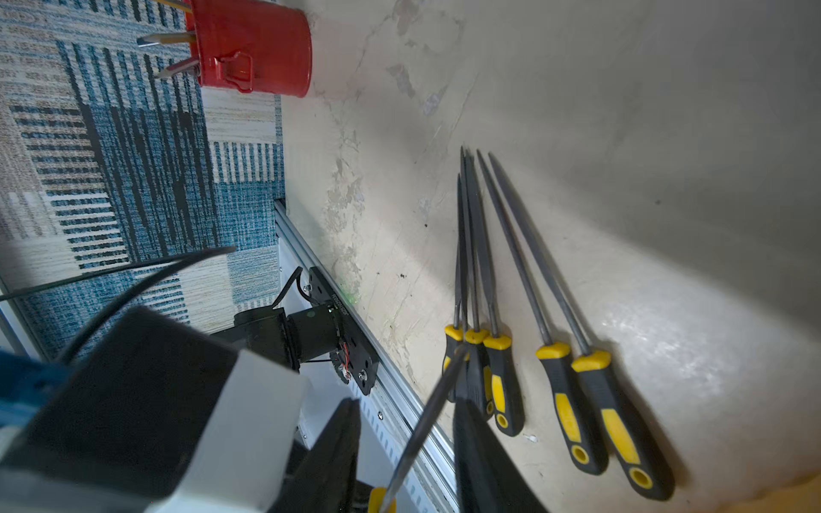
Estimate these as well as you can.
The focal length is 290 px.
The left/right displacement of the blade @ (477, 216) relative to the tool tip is 5 centimetres right.
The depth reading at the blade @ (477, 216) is 19 centimetres.
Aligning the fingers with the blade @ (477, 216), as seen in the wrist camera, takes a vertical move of 2 centimetres up.
